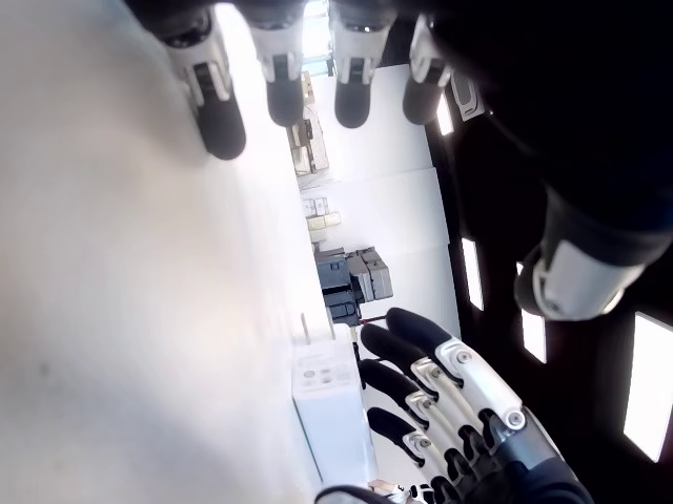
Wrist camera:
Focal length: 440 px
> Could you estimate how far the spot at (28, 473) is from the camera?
Maybe 1.5 inches.
